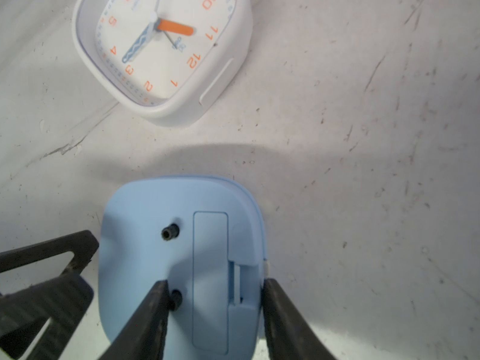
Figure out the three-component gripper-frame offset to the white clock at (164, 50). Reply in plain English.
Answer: 3.0 cm left, 9.6 cm up and 7.3 cm forward, gripper frame.
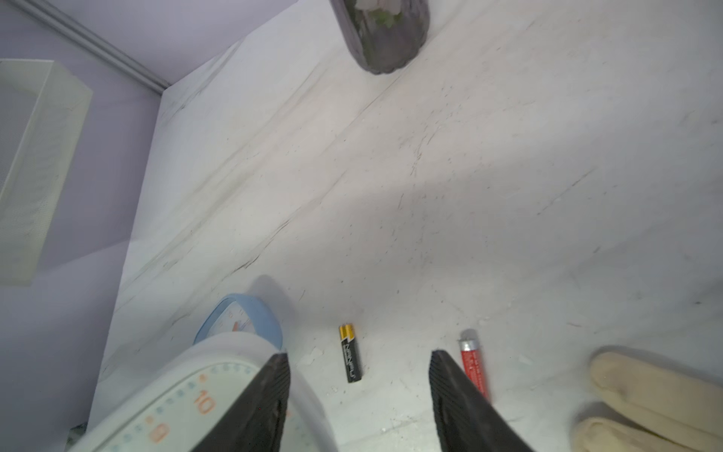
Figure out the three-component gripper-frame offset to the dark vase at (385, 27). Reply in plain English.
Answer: 2.8 cm right, 13.9 cm up and 26.3 cm forward, gripper frame.
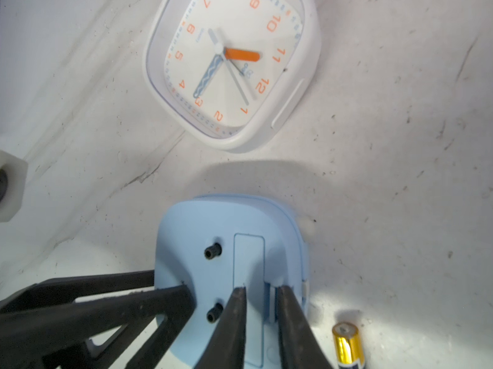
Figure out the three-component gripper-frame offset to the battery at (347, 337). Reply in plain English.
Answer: 4.6 cm right, 3.2 cm down and 0.2 cm forward, gripper frame.
